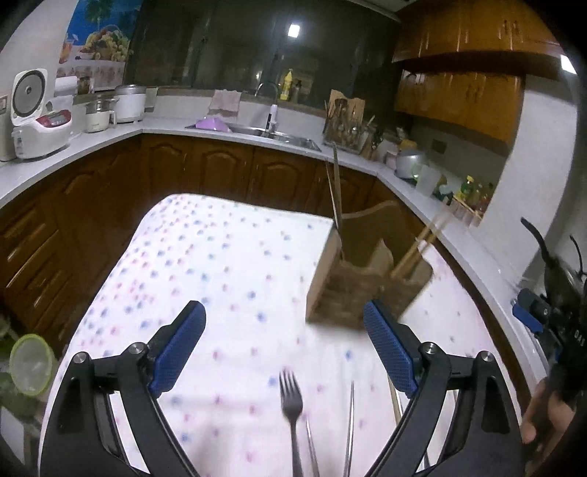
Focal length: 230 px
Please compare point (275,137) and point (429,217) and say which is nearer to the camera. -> Point (429,217), I think.
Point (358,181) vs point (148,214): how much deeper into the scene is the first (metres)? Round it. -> 0.81 metres more distance.
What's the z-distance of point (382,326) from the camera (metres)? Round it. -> Around 0.09 metres.
